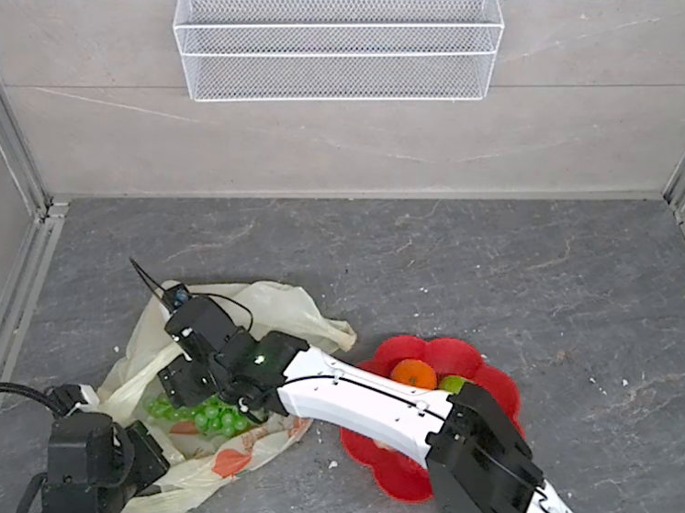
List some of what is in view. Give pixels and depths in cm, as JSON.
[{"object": "aluminium frame rail", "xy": [50, 213], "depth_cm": 123.9}]
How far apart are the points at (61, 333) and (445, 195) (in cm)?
71.4
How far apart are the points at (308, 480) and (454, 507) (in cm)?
31.8
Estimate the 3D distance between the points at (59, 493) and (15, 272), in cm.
67.8
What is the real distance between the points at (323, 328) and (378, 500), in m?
0.238
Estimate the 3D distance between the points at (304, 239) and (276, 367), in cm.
48.6
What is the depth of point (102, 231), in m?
1.183
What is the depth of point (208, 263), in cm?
113.8
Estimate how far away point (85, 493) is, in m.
0.618
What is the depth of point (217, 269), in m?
1.127
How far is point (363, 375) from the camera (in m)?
0.674
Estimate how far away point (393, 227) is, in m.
1.191
